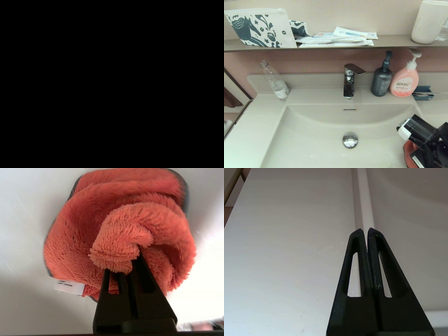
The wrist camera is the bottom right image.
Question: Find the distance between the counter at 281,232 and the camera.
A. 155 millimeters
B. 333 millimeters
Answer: B.

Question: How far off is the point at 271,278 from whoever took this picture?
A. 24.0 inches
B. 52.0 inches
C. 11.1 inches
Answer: C.

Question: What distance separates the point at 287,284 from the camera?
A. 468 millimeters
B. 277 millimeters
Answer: B.

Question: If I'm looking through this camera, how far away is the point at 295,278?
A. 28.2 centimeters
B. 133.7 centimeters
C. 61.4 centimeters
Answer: A.

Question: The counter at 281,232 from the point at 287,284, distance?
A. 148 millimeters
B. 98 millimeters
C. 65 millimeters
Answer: B.

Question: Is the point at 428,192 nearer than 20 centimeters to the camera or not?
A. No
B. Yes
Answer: A.

